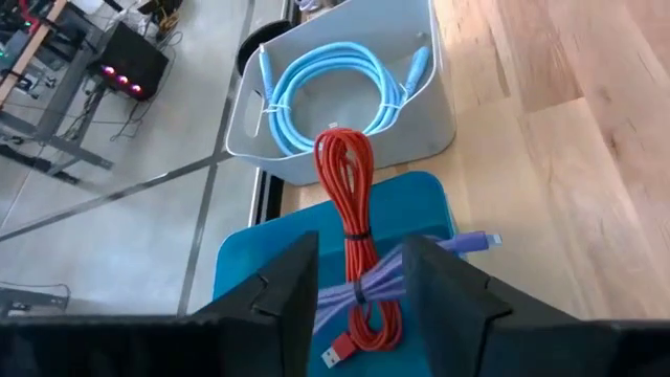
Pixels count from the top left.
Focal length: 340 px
The point at (563, 157) closer than 0.1m to the lens? No
What's the camera depth reading for the blue bin near (419, 204)? Round it. Reply in plain English. From the lens, the blue bin near (419, 204) is about 0.2m away.
Please compute the straight-line distance between the point at (563, 157) and the blue bin near (419, 204). Round it. Reply in plain English. The vector from the point at (563, 157) to the blue bin near (419, 204) has a length of 0.1m.
I need to know: is the point at (217, 219) nearer the camera than the point at (121, 123) is? Yes
Looking at this photo, what's the depth of the point at (57, 220)? Round it. Reply in plain English. Seen from the camera, the point at (57, 220) lies at a depth of 3.0m.
Tell me which of the point at (455, 194) and the point at (67, 291) is more distant from the lens. Reply in plain English. Out of the point at (455, 194) and the point at (67, 291), the one further from the camera is the point at (67, 291).
If I'm looking through this camera, how far away is the point at (129, 195)? Round it. Reply in plain English. The camera depth at the point at (129, 195) is 2.5m.
